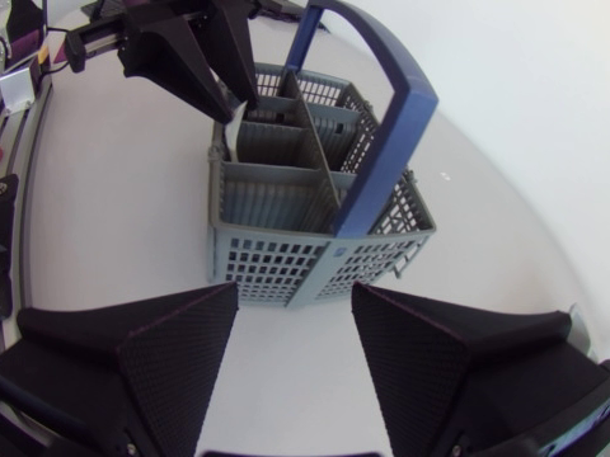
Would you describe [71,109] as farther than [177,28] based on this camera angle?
Yes

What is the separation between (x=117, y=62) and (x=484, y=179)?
81.8cm

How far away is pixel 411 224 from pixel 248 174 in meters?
0.128

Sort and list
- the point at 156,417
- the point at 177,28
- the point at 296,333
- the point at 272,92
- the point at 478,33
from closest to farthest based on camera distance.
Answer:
the point at 156,417, the point at 177,28, the point at 296,333, the point at 272,92, the point at 478,33

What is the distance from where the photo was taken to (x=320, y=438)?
18.8 centimetres

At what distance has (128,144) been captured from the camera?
0.308 m

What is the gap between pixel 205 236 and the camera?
0.269 meters

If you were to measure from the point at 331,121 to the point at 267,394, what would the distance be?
0.854 feet

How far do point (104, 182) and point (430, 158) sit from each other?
0.527 metres

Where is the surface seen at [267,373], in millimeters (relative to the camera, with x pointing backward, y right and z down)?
(-211, -30, 118)

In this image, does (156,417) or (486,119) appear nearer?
(156,417)

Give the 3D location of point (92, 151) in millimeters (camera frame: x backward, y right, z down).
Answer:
(-282, -268, -94)

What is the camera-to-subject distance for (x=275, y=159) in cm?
26.2

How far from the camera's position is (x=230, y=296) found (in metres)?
0.114

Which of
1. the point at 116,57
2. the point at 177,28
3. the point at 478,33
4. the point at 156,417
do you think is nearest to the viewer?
the point at 156,417

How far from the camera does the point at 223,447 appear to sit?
164 mm

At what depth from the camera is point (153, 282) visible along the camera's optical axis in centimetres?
22.6

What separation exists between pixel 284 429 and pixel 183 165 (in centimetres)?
29.4

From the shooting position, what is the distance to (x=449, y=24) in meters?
0.565

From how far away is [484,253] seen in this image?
38.8 centimetres

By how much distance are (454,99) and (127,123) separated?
760 mm

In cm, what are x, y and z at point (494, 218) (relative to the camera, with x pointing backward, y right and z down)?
(-45.9, 35.7, -1.3)

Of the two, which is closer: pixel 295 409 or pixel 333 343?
pixel 295 409
